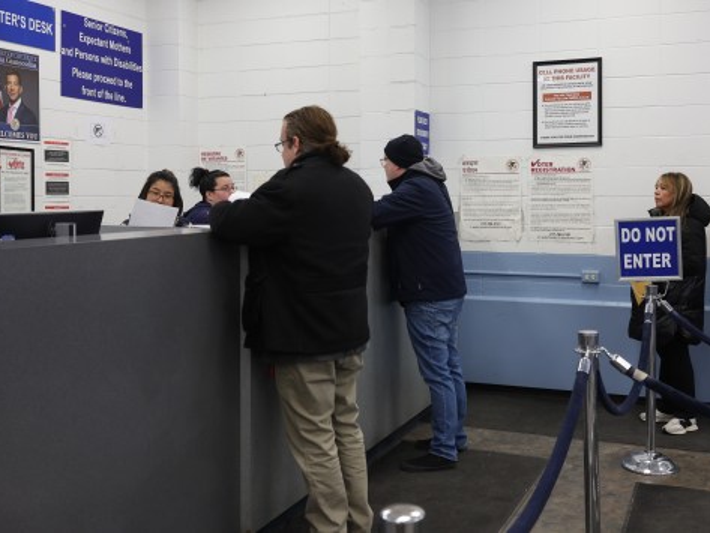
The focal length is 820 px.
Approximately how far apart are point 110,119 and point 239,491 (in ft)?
11.5

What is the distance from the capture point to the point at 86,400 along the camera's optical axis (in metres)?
2.15

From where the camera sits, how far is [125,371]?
231 cm

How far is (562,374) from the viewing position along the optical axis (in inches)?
207

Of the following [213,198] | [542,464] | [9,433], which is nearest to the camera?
[9,433]

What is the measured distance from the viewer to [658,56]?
4.91 meters

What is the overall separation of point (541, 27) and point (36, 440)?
13.8 ft

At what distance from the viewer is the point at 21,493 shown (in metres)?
1.93

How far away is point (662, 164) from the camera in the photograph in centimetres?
495

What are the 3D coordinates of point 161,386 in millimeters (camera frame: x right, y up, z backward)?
(-581, -361, -2468)

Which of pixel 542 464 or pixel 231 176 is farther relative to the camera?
pixel 231 176

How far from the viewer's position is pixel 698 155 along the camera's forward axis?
191 inches

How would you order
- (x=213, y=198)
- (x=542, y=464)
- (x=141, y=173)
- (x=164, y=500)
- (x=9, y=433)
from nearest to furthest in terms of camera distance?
(x=9, y=433), (x=164, y=500), (x=542, y=464), (x=213, y=198), (x=141, y=173)

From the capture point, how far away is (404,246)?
3.85m

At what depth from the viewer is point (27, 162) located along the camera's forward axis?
496 cm

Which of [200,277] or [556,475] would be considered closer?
[556,475]

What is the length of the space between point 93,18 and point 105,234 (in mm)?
3450

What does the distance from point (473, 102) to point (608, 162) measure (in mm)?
965

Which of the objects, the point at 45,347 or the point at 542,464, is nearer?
the point at 45,347

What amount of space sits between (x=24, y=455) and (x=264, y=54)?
14.6ft

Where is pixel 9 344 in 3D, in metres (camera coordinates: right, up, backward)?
(-0.80, -0.18, -1.90)

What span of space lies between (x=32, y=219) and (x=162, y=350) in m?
0.62

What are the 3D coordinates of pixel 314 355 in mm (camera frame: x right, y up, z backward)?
(-135, -295, -2725)
